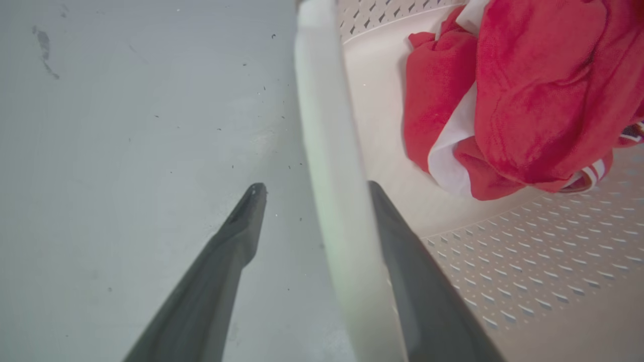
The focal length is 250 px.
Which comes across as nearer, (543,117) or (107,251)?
(543,117)

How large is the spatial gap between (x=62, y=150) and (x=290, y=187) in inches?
8.35

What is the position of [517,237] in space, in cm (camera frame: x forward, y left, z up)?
(22.0, -17.9, -5.7)

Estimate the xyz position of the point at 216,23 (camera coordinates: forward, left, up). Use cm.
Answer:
(20.6, 9.0, 12.9)

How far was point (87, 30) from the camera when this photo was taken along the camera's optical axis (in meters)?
0.199

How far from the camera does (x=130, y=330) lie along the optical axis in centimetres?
25.1

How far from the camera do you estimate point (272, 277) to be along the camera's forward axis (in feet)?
0.834

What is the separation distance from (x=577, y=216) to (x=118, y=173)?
42.9 centimetres

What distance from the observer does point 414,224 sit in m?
0.251

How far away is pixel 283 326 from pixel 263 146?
7.69 inches

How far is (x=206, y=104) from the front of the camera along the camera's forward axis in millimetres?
217

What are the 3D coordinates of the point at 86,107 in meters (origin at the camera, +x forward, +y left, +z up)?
(0.210, 0.209, 0.059)

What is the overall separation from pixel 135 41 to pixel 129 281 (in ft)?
0.749

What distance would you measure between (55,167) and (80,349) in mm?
201

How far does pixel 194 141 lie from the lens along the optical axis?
0.223 meters

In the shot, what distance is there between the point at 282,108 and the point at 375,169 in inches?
4.13

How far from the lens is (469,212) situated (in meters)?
0.253

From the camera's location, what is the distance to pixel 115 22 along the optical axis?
0.200 m

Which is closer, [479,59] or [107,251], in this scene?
[479,59]

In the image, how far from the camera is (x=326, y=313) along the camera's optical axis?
0.874 ft
